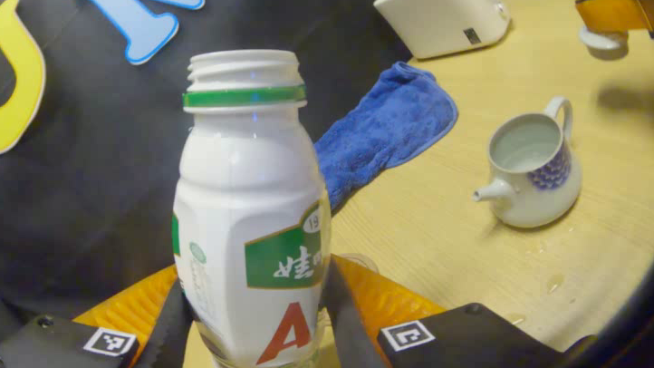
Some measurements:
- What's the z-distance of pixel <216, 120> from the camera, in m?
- Around 0.079 m.
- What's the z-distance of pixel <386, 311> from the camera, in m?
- Around 0.101 m.
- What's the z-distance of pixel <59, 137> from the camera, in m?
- Around 0.397 m.
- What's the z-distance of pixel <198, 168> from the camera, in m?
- Around 0.081 m.
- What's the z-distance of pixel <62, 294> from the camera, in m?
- Around 0.525 m.
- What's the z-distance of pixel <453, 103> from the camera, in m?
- Around 0.386 m.
